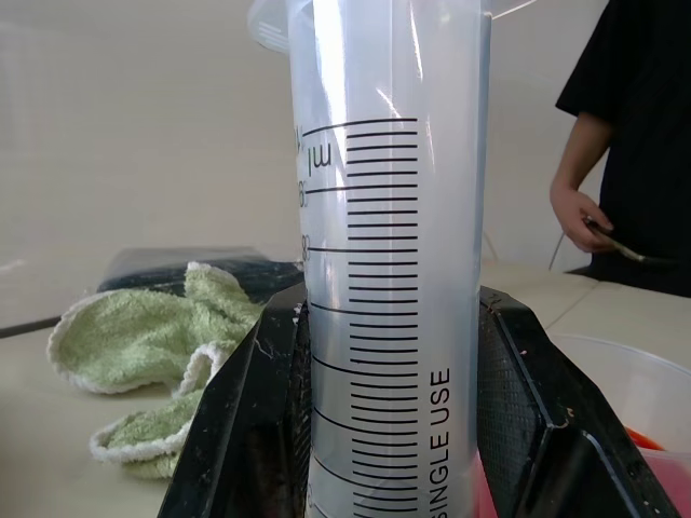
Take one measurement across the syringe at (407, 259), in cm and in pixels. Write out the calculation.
True size ≈ 3.2 cm
Opposite edges: (303, 259), (479, 259)
Apparent size = 479 − 303 = 176 px
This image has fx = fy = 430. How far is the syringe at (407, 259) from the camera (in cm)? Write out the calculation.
Distance = focal length × true size ÷ apparent size = 430 × 3.2 ÷ 176 = 7.8 cm
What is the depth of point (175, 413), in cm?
26.5
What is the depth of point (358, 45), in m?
0.069
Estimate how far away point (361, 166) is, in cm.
7.0
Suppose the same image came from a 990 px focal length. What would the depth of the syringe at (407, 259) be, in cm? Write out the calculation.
Distance = focal length × true size ÷ apparent size = 990 × 3.2 ÷ 176 = 18.0 cm
